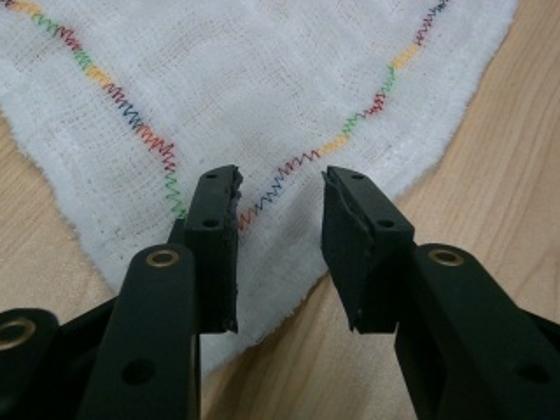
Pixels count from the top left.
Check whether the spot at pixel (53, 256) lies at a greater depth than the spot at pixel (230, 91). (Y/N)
N
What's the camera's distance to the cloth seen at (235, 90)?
13.0 cm
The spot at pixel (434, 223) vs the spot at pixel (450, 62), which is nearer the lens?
The spot at pixel (434, 223)
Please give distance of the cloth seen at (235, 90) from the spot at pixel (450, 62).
8.1 cm
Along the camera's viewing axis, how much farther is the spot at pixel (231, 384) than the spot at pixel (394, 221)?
2.2 cm
